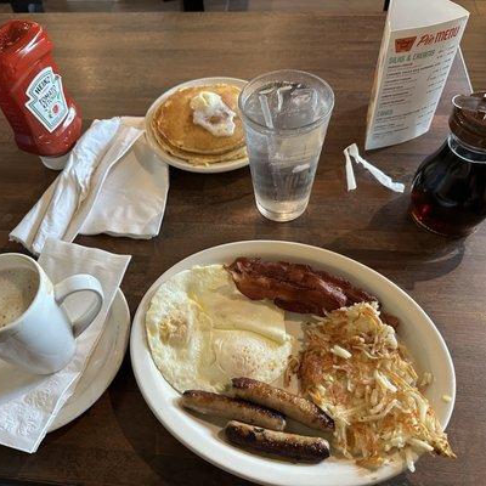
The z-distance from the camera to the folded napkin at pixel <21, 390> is 56.4 cm.
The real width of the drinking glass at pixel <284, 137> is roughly 7.3 cm.
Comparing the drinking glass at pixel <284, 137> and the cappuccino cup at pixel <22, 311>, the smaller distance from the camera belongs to the cappuccino cup.
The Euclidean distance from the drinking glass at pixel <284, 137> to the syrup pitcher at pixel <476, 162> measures 16.3 cm.
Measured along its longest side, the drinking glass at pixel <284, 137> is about 13.9 cm.
